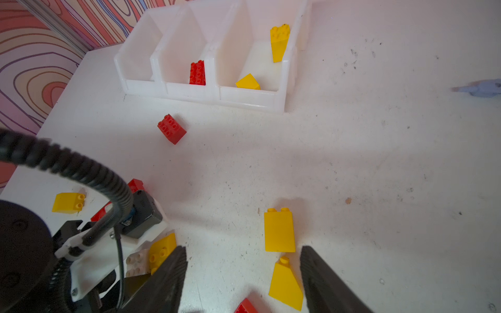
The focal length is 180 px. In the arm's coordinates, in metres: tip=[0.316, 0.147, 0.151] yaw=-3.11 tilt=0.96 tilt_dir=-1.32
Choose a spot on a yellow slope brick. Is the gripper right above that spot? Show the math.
Yellow slope brick: at (284, 285)
Spot straight below the gripper: (271, 253)
Gap right in the image ≈ 0.010 m
Gap up in the image ≈ -0.027 m
Image right, in the arm's axes = (cos(yaw), sin(yaw)) = (cos(-3.11), sin(-3.11)) = (-1.000, -0.032)
Image up, in the arm's axes = (-sin(yaw), cos(yaw)) = (0.032, -1.000)
Move = gap right × image right + gap up × image up = 0.010 × (-1.000, -0.032) + (-0.027) × (0.032, -1.000) = (-0.011, 0.027) m
Goal = tip + move = (0.316, 0.147) + (-0.011, 0.027) = (0.305, 0.174) m
Distance to move = √((-0.011)² + 0.027²) = 0.029 m
Lined up (within 0.02 m)? 0.029 ≥ 0.02, so no
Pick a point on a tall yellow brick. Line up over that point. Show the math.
Tall yellow brick: at (279, 230)
Spot straight below the gripper: (271, 253)
Gap right in the image ≈ 0.010 m
Gap up in the image ≈ 0.021 m
Image right, in the arm's axes = (cos(yaw), sin(yaw)) = (cos(-3.11), sin(-3.11)) = (-1.000, -0.032)
Image up, in the arm's axes = (-sin(yaw), cos(yaw)) = (0.032, -1.000)
Move = gap right × image right + gap up × image up = 0.010 × (-1.000, -0.032) + 0.021 × (0.032, -1.000) = (-0.009, -0.021) m
Goal = tip + move = (0.316, 0.147) + (-0.009, -0.021) = (0.307, 0.126) m
Distance to move = √((-0.009)² + (-0.021)²) = 0.023 m
Lined up before moving (within 0.02 m)? 0.023 ≥ 0.02, so no
